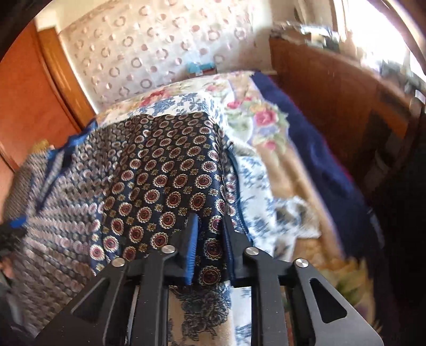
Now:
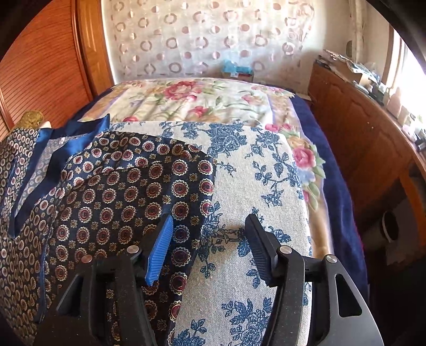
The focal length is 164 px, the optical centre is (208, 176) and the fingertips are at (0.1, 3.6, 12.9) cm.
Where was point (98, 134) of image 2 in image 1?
[91, 131]
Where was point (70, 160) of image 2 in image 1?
[77, 148]
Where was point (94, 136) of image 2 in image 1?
[89, 133]
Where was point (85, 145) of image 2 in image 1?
[84, 138]
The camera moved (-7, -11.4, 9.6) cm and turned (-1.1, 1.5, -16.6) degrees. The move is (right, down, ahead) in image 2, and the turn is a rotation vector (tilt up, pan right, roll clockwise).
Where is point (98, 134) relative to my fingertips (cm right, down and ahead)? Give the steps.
Same point in image 1: (91, 131)
Lens distortion: too large to triangulate
Estimated depth ≈ 18.2 cm
Right of the camera ≈ -15.1 cm
Down from the camera ≈ -5.7 cm
From the fingertips = (right, down, depth) − fingertips = (-15.1, -5.7, 18.2) − (0.1, 3.6, 12.9) = (-15.2, -9.3, 5.3) cm
If I closed now, would that point be between the fingertips? no
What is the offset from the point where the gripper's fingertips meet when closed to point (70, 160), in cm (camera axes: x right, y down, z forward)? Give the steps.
Same point in image 1: (77, 148)
Lens distortion: too large to triangulate
Estimated depth ≈ 14.5 cm
Right of the camera ≈ -16.7 cm
Down from the camera ≈ -1.9 cm
From the fingertips = (right, down, depth) − fingertips = (-16.7, -1.9, 14.5) − (0.1, 3.6, 12.9) = (-16.8, -5.5, 1.6) cm
If I closed now, would that point be between the fingertips? no
